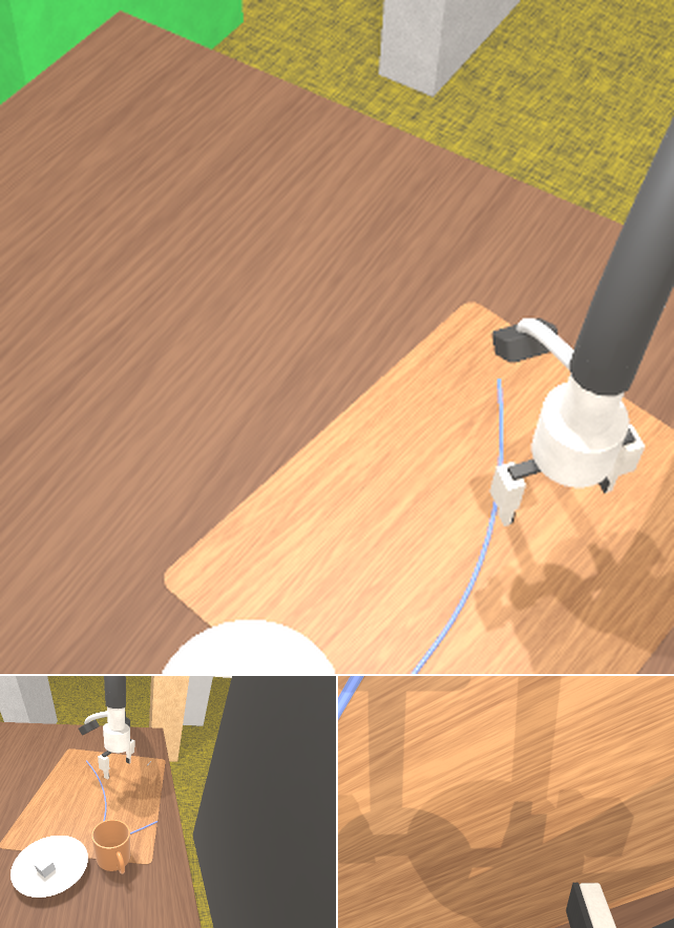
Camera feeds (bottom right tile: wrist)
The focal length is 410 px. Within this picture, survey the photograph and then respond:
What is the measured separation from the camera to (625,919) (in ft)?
0.91

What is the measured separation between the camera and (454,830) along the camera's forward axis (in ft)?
0.70

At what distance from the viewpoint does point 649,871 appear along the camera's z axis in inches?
9.80

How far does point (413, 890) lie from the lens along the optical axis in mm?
236

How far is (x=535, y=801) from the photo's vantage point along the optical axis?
208mm

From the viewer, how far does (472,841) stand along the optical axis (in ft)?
0.72

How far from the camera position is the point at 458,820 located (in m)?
0.21

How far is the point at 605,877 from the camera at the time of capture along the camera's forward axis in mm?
248

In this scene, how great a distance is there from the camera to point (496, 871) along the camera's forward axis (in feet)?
0.77
